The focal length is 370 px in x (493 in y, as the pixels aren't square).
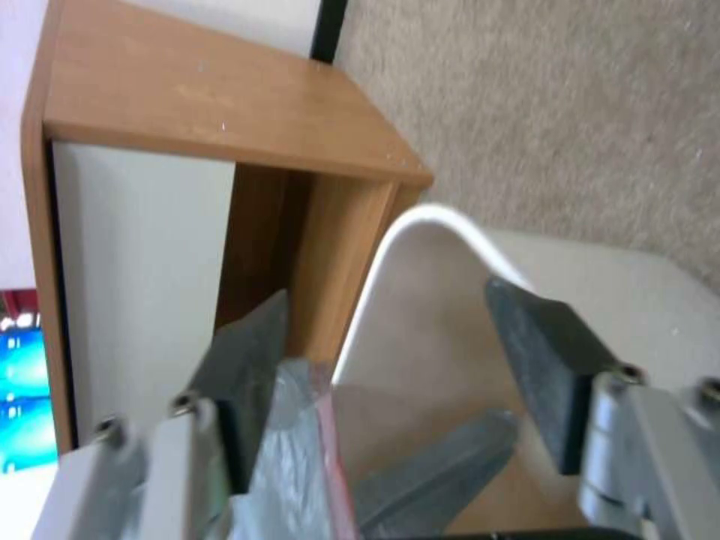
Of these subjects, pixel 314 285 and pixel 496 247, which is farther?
pixel 314 285

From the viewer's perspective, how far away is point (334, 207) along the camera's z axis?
24.64 inches

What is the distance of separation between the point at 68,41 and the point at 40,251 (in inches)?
7.27

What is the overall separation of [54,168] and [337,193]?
37.8 cm

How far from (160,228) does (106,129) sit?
88 mm

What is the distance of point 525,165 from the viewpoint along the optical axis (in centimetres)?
41.5

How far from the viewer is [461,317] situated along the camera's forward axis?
25.2 cm

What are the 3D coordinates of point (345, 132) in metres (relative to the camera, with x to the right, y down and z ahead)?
(-0.023, -0.142, 0.507)

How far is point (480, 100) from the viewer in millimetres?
464

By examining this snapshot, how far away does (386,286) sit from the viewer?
0.212m

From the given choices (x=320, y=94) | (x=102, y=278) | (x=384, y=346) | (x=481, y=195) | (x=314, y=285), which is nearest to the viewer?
(x=384, y=346)

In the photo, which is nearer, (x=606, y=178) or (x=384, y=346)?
(x=384, y=346)

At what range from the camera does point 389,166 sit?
1.590 feet

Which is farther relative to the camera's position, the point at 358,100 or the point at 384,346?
the point at 358,100

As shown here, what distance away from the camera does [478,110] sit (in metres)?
0.468

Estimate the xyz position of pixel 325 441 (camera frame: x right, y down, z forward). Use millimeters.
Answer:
(-17, 59, 168)

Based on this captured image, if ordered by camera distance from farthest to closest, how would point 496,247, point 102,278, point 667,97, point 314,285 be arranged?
point 314,285
point 102,278
point 667,97
point 496,247

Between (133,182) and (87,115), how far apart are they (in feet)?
0.171

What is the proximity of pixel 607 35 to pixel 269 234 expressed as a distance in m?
0.649

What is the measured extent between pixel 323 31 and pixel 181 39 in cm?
28.5

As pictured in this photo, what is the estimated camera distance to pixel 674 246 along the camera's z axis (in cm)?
30.4

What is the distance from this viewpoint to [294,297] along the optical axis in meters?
0.750

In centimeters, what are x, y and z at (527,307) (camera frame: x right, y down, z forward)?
(4.4, 0.7, 9.8)
